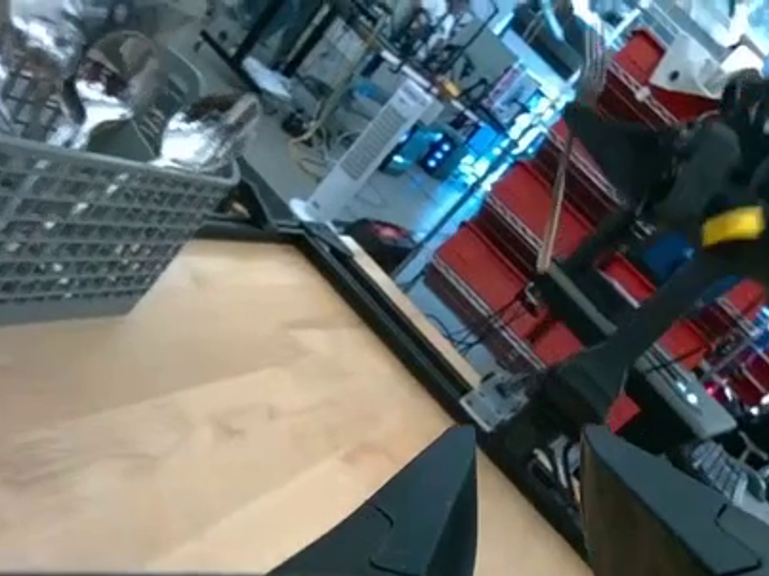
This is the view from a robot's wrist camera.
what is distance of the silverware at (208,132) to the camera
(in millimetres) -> The camera is 355 mm from the silverware at (208,132).
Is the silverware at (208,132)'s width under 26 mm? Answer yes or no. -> No.
